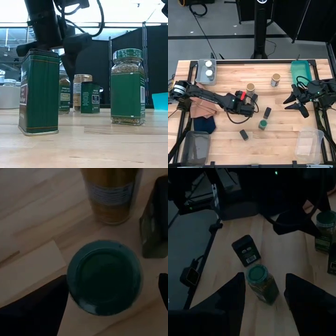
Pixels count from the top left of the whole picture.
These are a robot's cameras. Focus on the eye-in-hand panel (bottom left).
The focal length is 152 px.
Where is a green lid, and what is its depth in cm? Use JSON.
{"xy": [104, 276], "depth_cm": 9.1}
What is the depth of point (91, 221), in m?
0.215
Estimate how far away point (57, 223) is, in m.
0.220
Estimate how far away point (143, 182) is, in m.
0.222
